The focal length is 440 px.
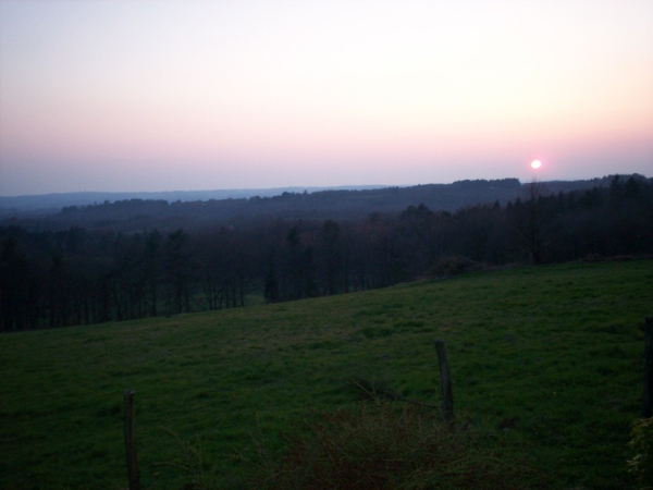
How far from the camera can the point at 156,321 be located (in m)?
24.6

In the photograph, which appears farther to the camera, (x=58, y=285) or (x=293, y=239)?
(x=293, y=239)

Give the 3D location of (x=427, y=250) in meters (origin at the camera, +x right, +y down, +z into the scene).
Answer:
(13.38, 0.80, 58.12)

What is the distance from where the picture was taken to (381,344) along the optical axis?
13141mm

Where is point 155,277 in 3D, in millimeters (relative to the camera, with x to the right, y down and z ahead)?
(-18301, 3428, 46688)

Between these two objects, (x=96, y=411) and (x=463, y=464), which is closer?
(x=463, y=464)

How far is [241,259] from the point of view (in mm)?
53750

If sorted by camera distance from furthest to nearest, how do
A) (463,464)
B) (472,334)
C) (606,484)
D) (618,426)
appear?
1. (472,334)
2. (618,426)
3. (606,484)
4. (463,464)

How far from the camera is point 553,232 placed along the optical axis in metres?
41.9

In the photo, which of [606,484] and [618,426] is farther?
[618,426]

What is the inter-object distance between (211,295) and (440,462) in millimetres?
54928

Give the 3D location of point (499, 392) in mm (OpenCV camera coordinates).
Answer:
(3221, 2753, 8164)

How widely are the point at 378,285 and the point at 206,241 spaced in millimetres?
23800

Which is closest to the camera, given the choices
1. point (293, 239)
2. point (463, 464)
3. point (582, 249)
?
point (463, 464)

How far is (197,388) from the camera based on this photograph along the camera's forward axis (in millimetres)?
11008

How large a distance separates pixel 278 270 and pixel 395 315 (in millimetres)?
41826

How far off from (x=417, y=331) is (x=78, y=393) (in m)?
9.97

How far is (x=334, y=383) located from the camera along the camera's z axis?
396 inches

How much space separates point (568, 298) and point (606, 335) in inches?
198

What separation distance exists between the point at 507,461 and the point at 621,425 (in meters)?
4.30

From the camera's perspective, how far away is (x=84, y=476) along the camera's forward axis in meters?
7.18

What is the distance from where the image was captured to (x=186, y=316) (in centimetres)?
2597

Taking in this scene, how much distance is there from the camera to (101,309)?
4753 cm
